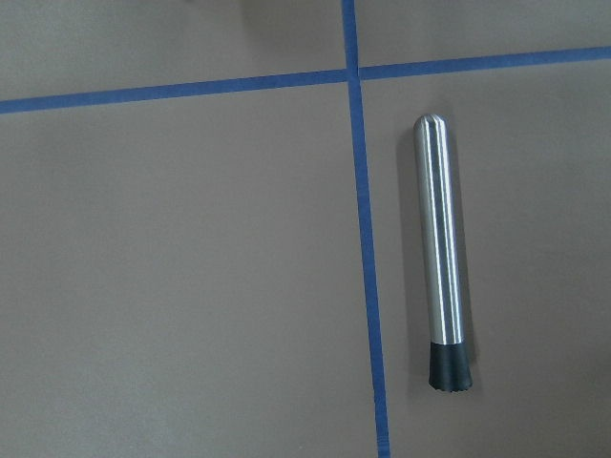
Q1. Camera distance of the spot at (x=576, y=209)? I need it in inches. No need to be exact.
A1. 14 inches, roughly.

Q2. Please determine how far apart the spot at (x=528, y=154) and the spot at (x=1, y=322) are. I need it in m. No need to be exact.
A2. About 0.44 meters.

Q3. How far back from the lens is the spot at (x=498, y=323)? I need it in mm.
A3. Roughly 355 millimeters from the viewpoint.

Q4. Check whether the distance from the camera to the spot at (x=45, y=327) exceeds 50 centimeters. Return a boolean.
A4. false

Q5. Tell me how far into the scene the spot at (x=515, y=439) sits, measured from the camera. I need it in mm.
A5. Around 361 millimeters.

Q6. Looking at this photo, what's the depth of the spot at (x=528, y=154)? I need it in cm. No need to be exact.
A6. 35 centimeters or so.

